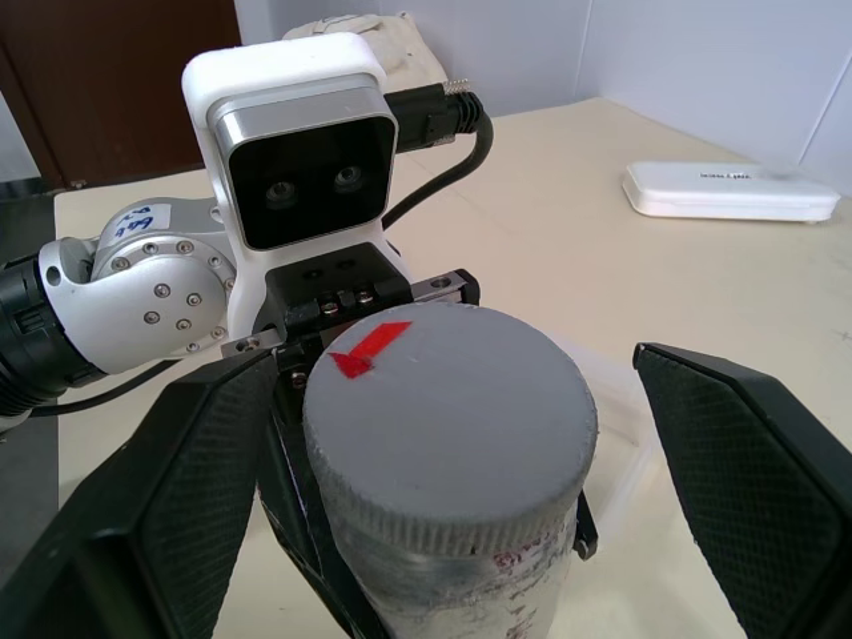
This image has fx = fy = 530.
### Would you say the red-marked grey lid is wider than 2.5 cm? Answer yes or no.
yes

